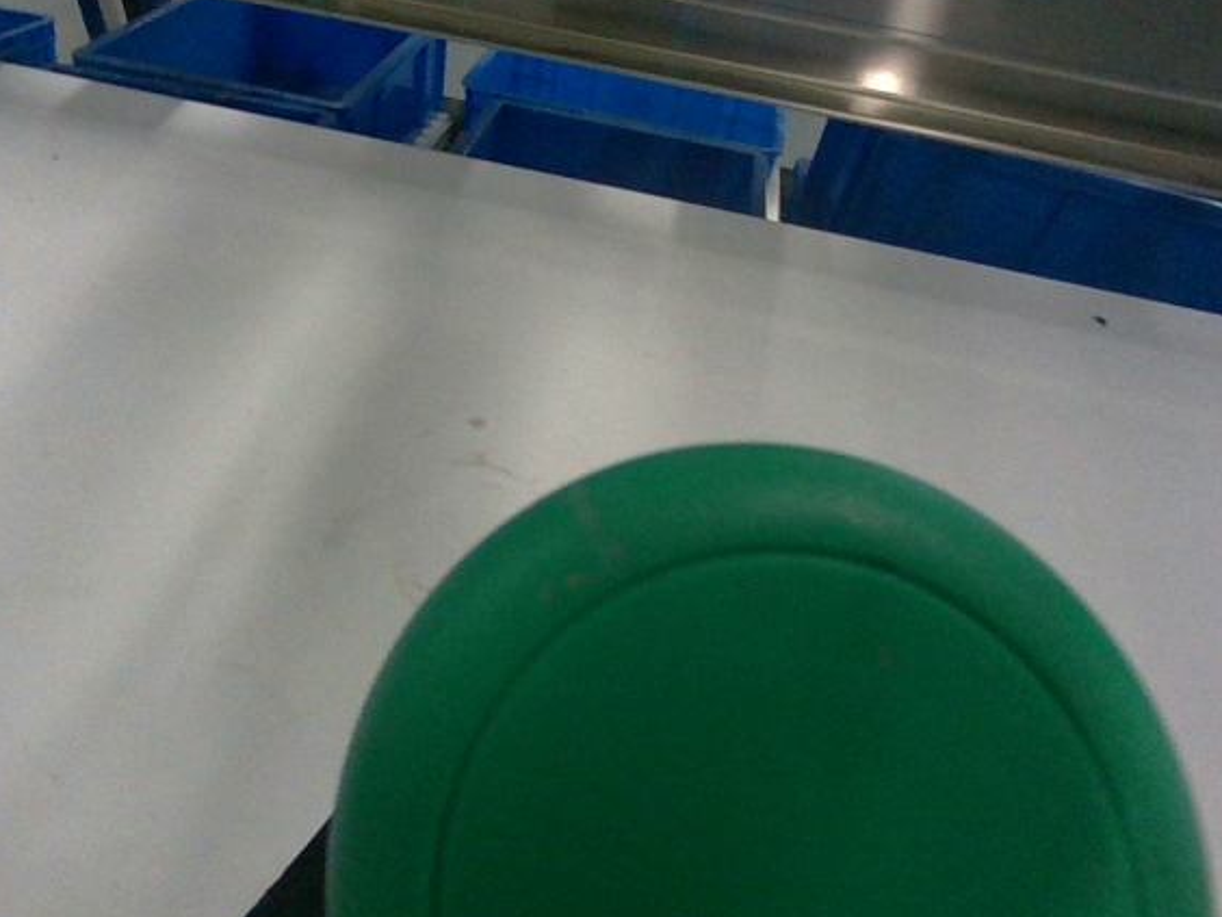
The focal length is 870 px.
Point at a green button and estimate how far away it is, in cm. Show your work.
Pixel: (772, 725)
Edges: (373, 691), (1145, 691)
Span in pixels = 1145 − 373 = 772 px
Physical span ≈ 6.3 cm
Distance from the camera = focal length × physical span ÷ span in pixels = 870 × 6.3 ÷ 772 = 7.1 cm
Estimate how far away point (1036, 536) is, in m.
0.326
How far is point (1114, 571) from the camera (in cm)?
31.9
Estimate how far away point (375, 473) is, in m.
0.315
